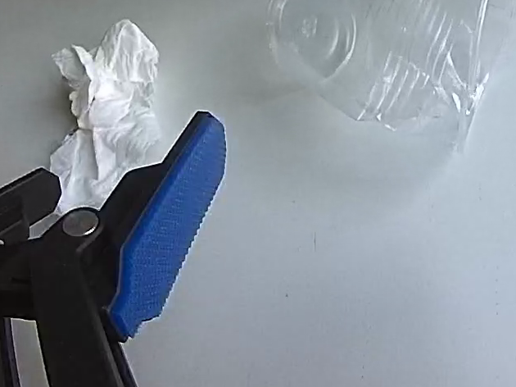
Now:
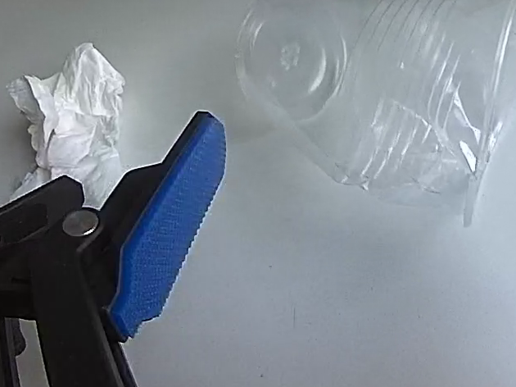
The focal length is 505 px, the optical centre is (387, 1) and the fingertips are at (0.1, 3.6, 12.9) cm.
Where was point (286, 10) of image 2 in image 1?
out of view
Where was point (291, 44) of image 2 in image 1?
[310, 17]
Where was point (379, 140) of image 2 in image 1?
[387, 86]
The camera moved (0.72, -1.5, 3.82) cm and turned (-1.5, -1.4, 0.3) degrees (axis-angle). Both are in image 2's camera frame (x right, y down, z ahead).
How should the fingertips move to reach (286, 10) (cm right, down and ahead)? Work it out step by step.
Match in image 1: out of view, so can't triangulate
Depth: about 16.5 cm
Right of the camera = (x - centre x) * depth / focal length = (286 - 387) * 16.5 / 505 = -3.3 cm
Down from the camera = (y - centre y) * depth / focal length = (10 - 1) * 16.5 / 505 = 0.3 cm
From the fingertips = (right, down, depth) - fingertips = (-3.3, 0.3, 16.5) - (0.1, 3.6, 12.9) = (-3.4, -3.3, 3.6) cm
Would closing now pinch that exact spot? no
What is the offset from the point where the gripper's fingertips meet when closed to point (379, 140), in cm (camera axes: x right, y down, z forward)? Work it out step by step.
Match in image 1: (387, 86)
Lens distortion: small
Without the rotation = (387, 86) rotated by (1.5, 1.4, -0.3) degrees = (400, 72)
Disparity in y = 72 - 140 = -68 px
Pixels from centre = 72 - 1 = 71 px
Depth = (focal length * move down - pixels from centre * move ahead) / disparity = (505 * (-1.5) - 71 * 3.82) / (-68) = (-757.5 - 271.22) / (-68) = -1028.72 / (-68) = 15.1 cm
Right of the camera = (x - centre x) * depth / focal length = (379 - 387) * 15.1 / 505 = -0.2 cm
Down from the camera = (y - centre y) * depth / focal length = (140 - 1) * 15.1 / 505 = 4.2 cm
From the fingertips = (right, down, depth) - fingertips = (-0.2, 4.2, 15.1) - (0.1, 3.6, 12.9) = (-0.3, 0.6, 2.2) cm
Would closing now pinch that exact spot? no
